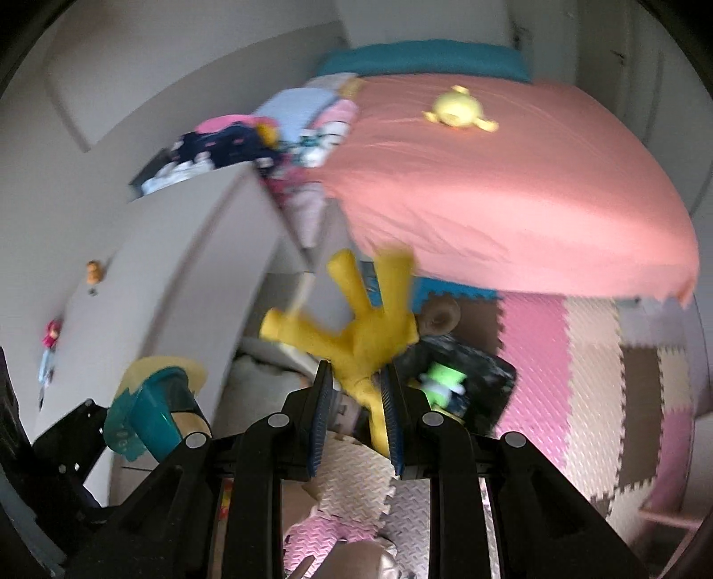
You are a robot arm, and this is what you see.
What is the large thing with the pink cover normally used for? Sleeping on
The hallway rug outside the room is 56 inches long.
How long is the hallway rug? The hallway rug is 56 inches long.
what depth is the green toy at <443, 380> at ~0.754 metres.
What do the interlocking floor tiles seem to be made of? They seem to be made of soft foam.
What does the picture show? A black gripper holds a yellow toy above a dark bin in a bedroom with a pink-covered bed, a pale desk and colourful floor mats.
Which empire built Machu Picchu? Machu Picchu was built by the Inca Empire.
Which is nearer to the camera, would you say: pixel <351, 221> or the dark bin at <485, 379>? The dark bin at <485, 379>.
